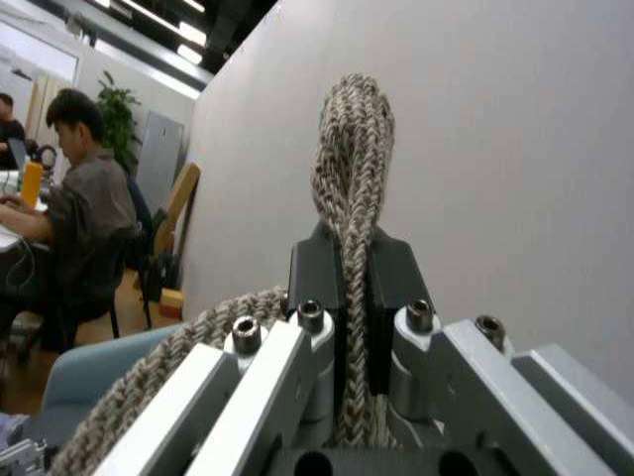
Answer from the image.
Which of the two, the spot at (144, 167) or the spot at (29, 301), is further from the camera? Reply in plain English. Answer: Between the spot at (144, 167) and the spot at (29, 301), the greater distance from the camera belongs to the spot at (144, 167).
Which of the two, the spot at (83, 246) or the spot at (165, 125), is further from the camera? Reply in plain English. Answer: Between the spot at (83, 246) and the spot at (165, 125), the greater distance from the camera belongs to the spot at (165, 125).
Which of the two, the spot at (110, 200) or the spot at (572, 45), is further from the camera? Reply in plain English. Answer: Between the spot at (110, 200) and the spot at (572, 45), the greater distance from the camera belongs to the spot at (110, 200).
Would you say the spot at (164, 100) lies more than 6 m from where the camera is? Return a boolean. Answer: False
Please estimate how far the spot at (144, 167) lies from the spot at (29, 301). In meters, please. Reply in plain English. Answer: Measured in 3D, the distance from the spot at (144, 167) to the spot at (29, 301) is 2.85 m.
Distance from the spot at (165, 125) to the spot at (164, 100)? In meters, please. Reply in plain English. Answer: Taking depth into account, the spot at (164, 100) and the spot at (165, 125) are 0.38 m apart.
